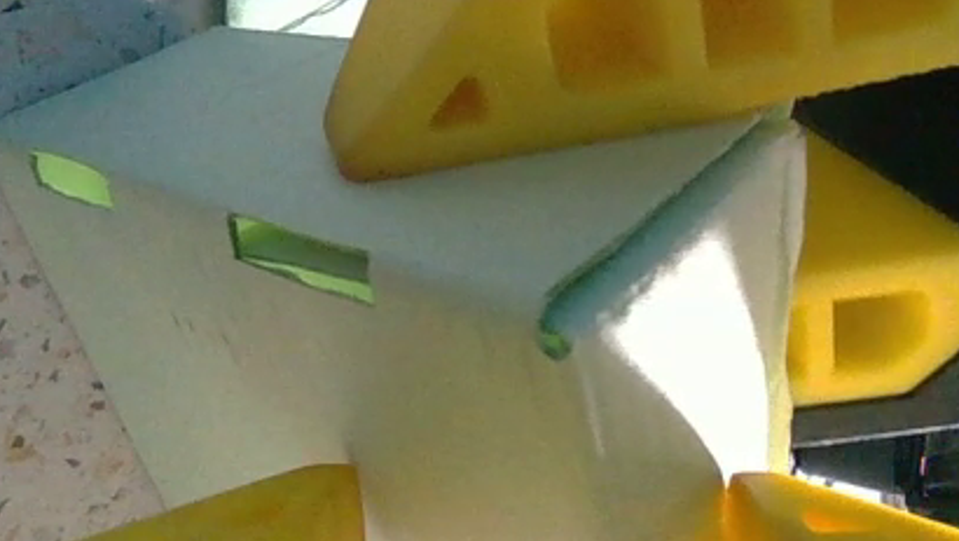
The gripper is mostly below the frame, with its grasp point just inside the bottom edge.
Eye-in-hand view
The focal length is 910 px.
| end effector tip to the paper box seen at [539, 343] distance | 4 centimetres |
